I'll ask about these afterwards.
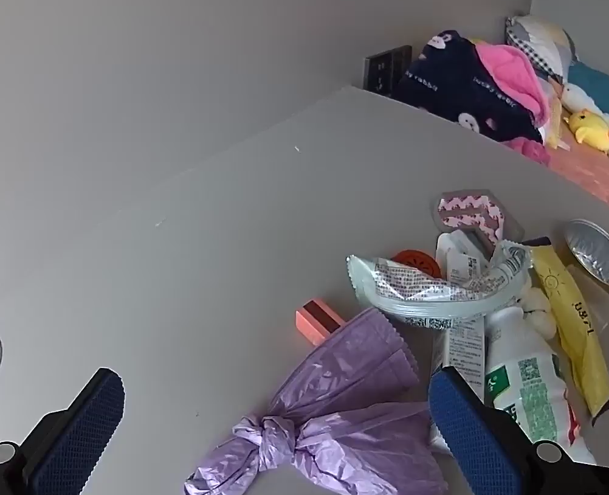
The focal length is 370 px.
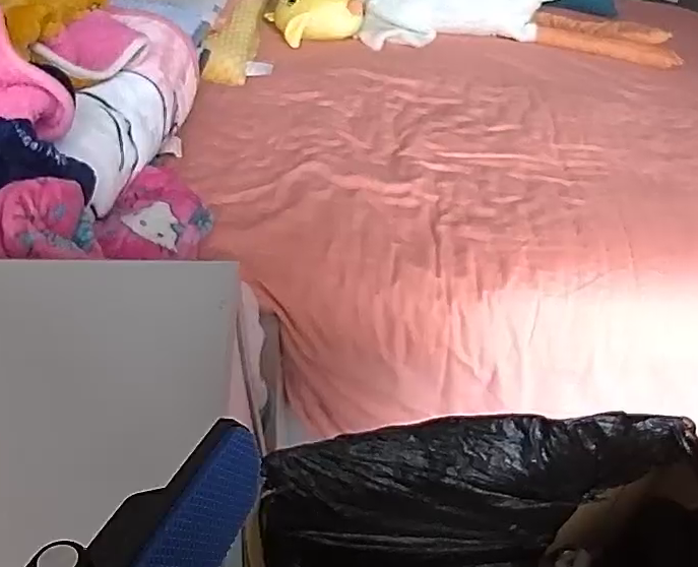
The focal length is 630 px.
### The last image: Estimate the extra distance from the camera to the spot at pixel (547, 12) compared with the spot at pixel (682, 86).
231 mm

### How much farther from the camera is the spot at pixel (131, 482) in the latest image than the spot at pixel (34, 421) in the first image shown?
99 mm

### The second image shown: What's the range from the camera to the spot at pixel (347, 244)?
851 mm

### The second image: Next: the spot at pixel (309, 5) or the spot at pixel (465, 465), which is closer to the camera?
the spot at pixel (465, 465)

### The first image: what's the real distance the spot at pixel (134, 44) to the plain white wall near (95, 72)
40 mm

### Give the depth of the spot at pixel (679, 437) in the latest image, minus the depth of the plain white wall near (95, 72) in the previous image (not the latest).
154 mm

